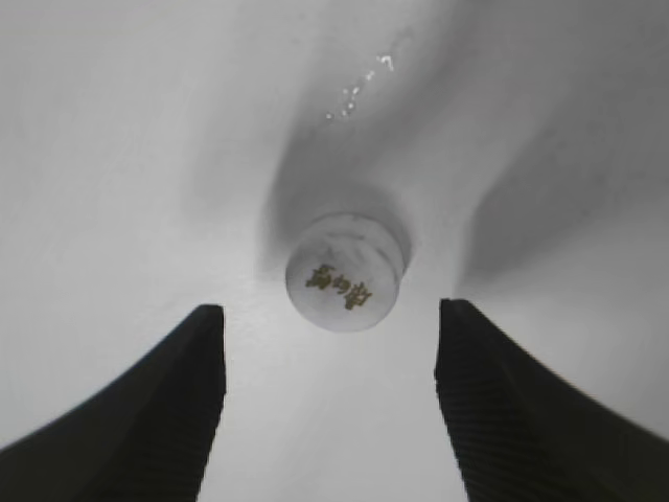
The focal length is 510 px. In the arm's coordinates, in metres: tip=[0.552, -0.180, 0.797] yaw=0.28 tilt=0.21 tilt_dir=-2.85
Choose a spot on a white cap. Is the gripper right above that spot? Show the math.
White cap: pixel (345, 270)
Where the gripper would land: (339, 317)
Gap right in the picture ≈ 0.001 m
Gap up in the picture ≈ 0.014 m
Picture right, in the arm's axes = (cos(yaw), sin(yaw)) = (cos(0.28), sin(0.28)) = (0.961, 0.276)
Picture up, in the arm's axes = (-sin(yaw), cos(yaw)) = (-0.276, 0.961)
Move = gap right × picture right + gap up × picture up = 0.001 × (0.961, 0.276) + 0.014 × (-0.276, 0.961) = (-0.003, 0.014) m
Goal = tip + move = (0.552, -0.180) + (-0.003, 0.014) = (0.549, -0.166) m
Length of the move = √((-0.003)² + 0.014²) = 0.014 m
Lined up (within 0.02 m)? 0.014 < 0.02, so yes
